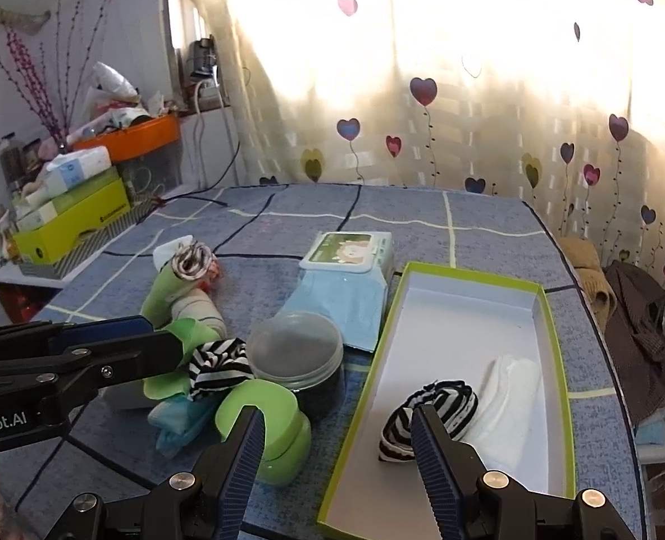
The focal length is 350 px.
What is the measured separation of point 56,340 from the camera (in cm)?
13.2

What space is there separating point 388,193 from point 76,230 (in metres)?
0.656

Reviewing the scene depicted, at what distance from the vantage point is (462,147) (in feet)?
2.176

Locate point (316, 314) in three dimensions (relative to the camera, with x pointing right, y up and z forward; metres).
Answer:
(-0.012, -0.034, 0.264)

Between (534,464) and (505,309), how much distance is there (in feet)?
0.606

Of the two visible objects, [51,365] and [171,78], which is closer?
[51,365]

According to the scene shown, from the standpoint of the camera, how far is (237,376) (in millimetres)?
211

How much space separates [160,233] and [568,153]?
81.8cm

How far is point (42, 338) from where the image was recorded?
131 mm

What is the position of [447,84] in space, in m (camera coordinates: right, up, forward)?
(0.230, 0.389, 0.609)

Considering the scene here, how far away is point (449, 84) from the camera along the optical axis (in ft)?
1.994

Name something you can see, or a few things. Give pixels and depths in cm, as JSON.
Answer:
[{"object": "striped roll", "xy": [455, 399], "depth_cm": 21.1}, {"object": "green box", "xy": [559, 392], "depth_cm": 21.6}]

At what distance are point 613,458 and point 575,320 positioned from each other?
0.551 feet

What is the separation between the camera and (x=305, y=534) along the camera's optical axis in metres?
0.168

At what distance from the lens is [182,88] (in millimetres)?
787

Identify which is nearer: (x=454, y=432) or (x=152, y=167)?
(x=454, y=432)

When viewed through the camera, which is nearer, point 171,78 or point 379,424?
point 379,424

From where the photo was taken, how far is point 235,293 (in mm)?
405
